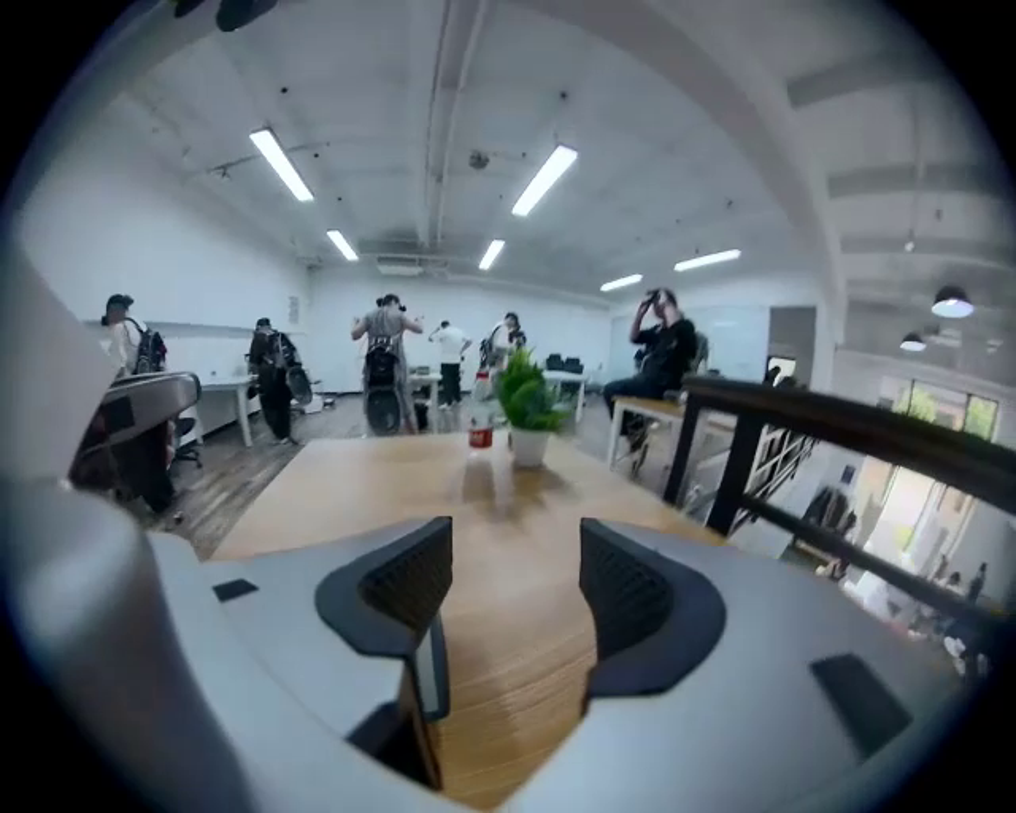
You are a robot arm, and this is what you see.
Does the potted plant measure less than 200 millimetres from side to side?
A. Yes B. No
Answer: A.
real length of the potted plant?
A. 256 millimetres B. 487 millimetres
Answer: A.
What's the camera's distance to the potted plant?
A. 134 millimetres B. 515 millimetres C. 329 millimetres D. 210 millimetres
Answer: B.
